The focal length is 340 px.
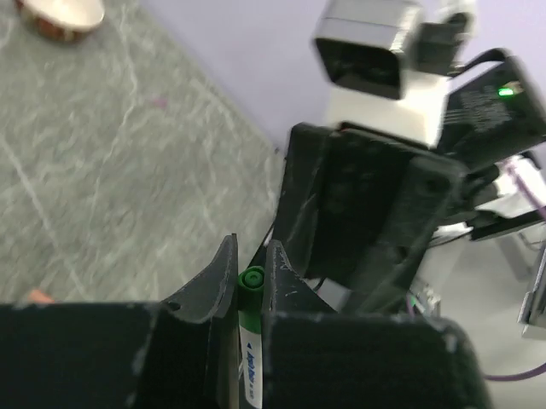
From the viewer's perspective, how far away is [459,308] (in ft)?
3.37

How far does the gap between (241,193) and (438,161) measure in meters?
0.50

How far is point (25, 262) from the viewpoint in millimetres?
376

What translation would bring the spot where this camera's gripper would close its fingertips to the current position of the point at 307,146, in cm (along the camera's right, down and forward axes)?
(2.4, -4.8, 1.9)

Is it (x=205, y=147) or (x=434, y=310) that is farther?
(x=434, y=310)

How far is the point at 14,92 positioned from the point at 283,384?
0.56 meters

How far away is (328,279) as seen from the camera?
20.5 cm

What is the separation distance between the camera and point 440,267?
966 mm

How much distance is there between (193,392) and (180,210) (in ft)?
1.66

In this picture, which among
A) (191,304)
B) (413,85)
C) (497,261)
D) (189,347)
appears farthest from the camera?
(497,261)

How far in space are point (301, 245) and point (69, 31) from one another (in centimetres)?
50.4

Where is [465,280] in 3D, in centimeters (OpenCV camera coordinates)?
(56.3, 21.6, 96.3)

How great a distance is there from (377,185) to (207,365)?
13.4cm

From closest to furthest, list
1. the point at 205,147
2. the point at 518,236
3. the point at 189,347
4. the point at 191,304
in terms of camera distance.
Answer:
1. the point at 189,347
2. the point at 191,304
3. the point at 205,147
4. the point at 518,236

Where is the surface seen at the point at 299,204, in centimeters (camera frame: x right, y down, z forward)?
(1.4, -0.1, 17.2)

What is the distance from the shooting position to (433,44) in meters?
0.13

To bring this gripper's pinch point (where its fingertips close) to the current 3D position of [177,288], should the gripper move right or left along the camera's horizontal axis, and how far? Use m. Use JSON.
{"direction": "left", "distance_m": 0.131}

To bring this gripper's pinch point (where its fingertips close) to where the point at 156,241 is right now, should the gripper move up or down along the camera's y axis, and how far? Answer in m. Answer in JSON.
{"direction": "down", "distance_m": 0.033}

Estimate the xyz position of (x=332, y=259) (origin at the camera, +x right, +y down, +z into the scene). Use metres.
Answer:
(0.036, 0.031, 0.198)

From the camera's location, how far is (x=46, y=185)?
421mm

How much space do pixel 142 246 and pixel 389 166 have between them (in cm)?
39.9

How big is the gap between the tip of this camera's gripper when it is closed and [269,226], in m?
0.50

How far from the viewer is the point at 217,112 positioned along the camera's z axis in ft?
2.23

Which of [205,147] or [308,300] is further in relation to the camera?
[205,147]

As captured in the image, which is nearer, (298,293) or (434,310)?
(298,293)

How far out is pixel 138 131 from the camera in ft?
1.77

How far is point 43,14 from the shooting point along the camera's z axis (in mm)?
444
